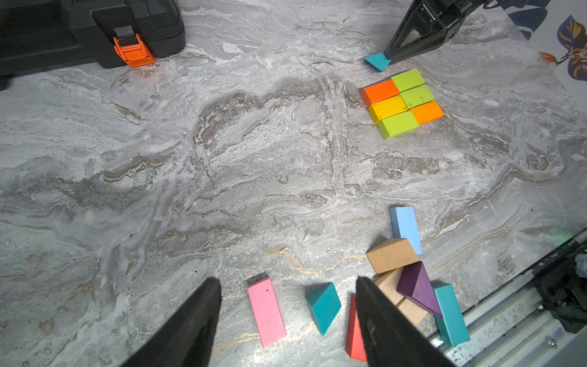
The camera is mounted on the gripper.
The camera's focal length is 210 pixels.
Input: To aim the TCP right at the pink block at (261, 294), is that up or down in the image?
(1) up (2) down
Output: 2
Input: Quick one: lateral offset from the jaws to the lighter orange block at (426, 112)?
(1) right: 0.233 metres (2) left: 0.233 metres
Output: 1
Input: Could you tell me the side and height adjustment to line the gripper up with the red block at (355, 347)?
(1) left: 0.078 metres, then down: 0.192 metres (2) left: 0.078 metres, then up: 0.192 metres (3) right: 0.078 metres, then down: 0.192 metres (4) right: 0.078 metres, then up: 0.192 metres
Output: 3
